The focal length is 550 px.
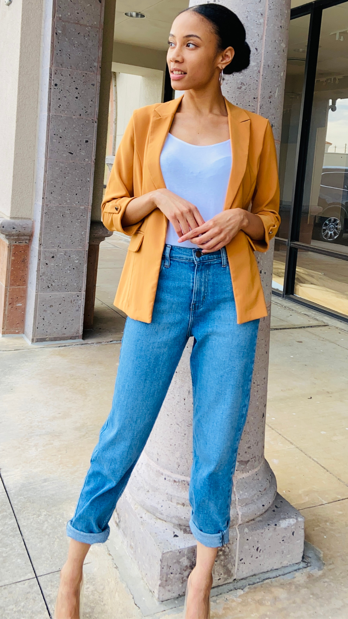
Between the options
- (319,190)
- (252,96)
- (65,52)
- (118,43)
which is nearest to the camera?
(252,96)

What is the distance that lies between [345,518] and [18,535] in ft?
4.98

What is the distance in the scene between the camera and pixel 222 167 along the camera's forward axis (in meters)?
1.66

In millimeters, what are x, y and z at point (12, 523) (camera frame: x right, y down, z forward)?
(-716, 947, 2455)

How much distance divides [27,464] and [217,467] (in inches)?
59.7

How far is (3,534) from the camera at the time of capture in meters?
2.38

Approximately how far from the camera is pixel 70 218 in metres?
4.71

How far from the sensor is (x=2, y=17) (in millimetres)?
5039

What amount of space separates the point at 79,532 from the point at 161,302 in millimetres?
816

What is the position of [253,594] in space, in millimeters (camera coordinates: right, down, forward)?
(305, 1091, 2129)

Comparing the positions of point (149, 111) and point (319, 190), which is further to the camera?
point (319, 190)

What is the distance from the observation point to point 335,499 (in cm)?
282

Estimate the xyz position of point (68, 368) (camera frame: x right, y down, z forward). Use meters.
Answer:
(-0.83, 0.46, 4.36)

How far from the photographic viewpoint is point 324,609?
2064 millimetres

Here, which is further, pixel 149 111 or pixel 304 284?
pixel 304 284

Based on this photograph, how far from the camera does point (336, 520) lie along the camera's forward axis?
265 centimetres

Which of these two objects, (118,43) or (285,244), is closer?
(285,244)

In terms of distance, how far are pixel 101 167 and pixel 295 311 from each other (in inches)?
119

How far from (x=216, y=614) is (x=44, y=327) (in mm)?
3237

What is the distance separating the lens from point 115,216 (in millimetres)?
1727

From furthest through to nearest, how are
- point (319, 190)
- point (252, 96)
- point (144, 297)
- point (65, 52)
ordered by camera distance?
point (319, 190) > point (65, 52) > point (252, 96) > point (144, 297)

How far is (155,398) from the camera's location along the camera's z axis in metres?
1.77

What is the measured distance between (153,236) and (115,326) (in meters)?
3.86
